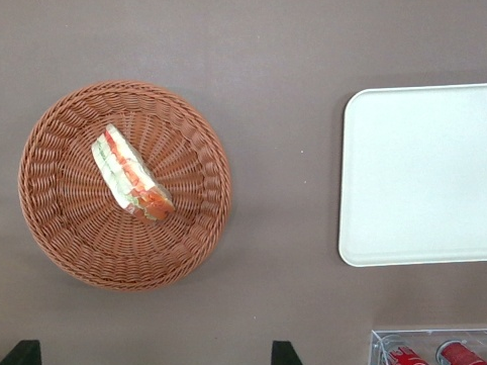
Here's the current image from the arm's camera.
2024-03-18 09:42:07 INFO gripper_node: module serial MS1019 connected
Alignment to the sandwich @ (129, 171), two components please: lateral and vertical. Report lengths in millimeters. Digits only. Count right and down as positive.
-59, -60
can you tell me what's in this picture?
a top-down view of a grey surface with a wrapped sandwich in a wicker basket, a white tray, and some red cans in a clear container at the bottom right.
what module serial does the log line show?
MS1019
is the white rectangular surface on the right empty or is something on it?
it's empty, with nothing on it.
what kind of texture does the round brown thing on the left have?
woven, like wicker
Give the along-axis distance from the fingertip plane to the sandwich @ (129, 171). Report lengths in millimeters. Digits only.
336
